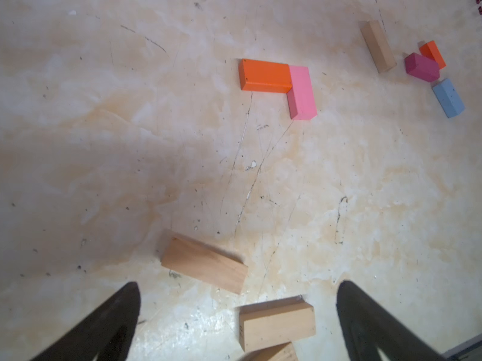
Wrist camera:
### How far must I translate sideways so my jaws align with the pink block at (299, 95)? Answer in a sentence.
With respect to the gripper tips, the lateral displacement of the pink block at (299, 95) is 75 mm right.

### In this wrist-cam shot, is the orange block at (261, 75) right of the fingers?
yep

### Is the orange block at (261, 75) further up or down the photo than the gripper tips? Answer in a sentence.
In the photo, the orange block at (261, 75) appears further up.

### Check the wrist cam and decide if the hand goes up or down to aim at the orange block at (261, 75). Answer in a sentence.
Going by the hand-eye camera, the hand must shift toward the orange block at (261, 75) up.

